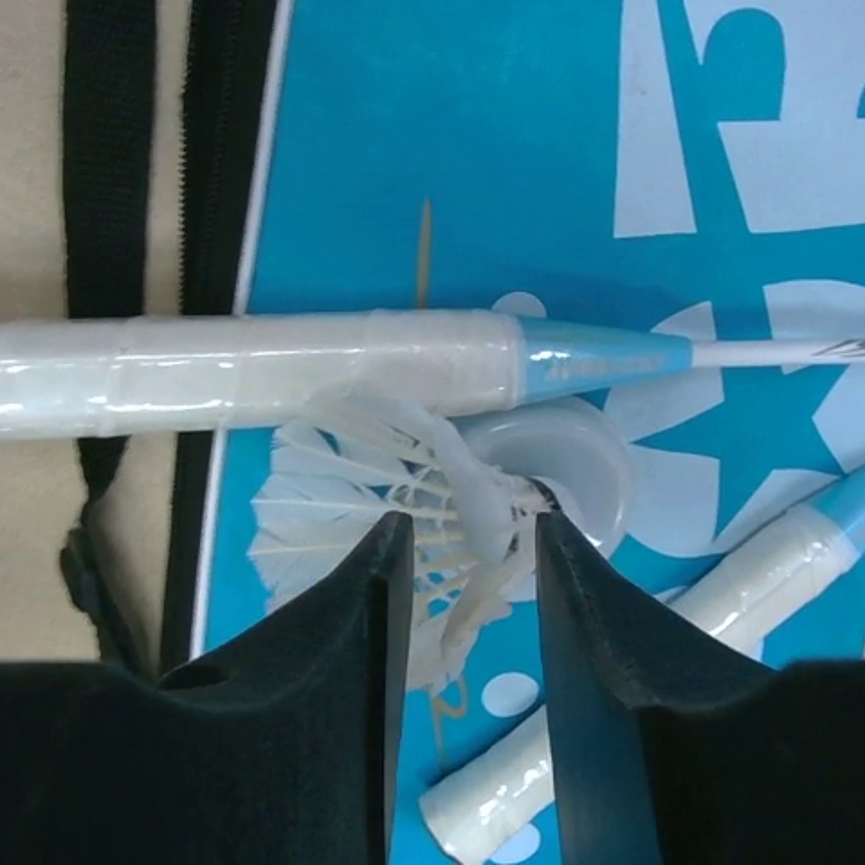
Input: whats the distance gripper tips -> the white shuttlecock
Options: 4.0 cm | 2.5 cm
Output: 4.0 cm
